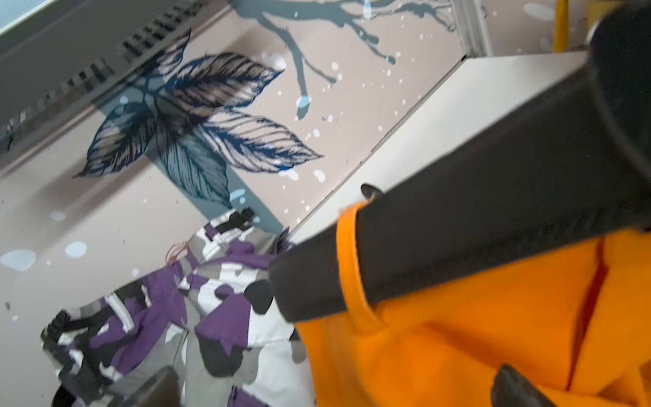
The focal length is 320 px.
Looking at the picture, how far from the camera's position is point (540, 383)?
0.533 feet

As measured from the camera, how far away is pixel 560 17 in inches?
17.62

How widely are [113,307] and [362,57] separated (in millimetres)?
562

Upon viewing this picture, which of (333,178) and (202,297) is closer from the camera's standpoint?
(202,297)

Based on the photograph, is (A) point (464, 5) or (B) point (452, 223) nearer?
(B) point (452, 223)

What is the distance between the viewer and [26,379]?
1.574 feet

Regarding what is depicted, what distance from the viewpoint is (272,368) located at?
307 mm

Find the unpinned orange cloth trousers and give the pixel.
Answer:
[449,363]

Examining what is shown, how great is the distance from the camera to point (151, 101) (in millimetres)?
472

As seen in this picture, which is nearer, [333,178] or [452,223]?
[452,223]

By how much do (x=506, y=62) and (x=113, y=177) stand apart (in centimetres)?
69.5

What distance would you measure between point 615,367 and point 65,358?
19.73 inches

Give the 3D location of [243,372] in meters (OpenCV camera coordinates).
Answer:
(-0.081, 0.155, 0.327)

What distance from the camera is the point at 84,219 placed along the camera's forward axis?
46.8cm

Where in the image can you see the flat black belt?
(474, 233)

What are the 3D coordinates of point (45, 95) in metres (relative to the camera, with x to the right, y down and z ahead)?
(-0.244, -0.089, 0.287)

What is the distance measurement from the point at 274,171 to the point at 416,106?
350mm

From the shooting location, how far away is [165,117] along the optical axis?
0.486 meters

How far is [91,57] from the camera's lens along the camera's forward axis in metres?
0.293
